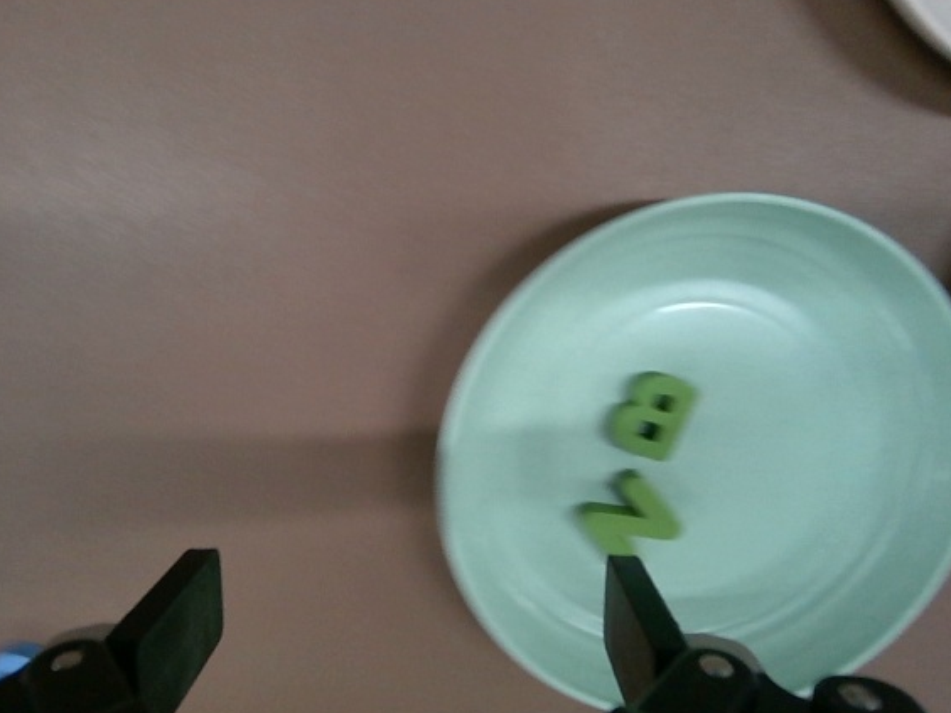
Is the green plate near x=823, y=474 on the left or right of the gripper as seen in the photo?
Right.
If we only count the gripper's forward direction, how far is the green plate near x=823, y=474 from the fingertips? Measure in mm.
91 mm.
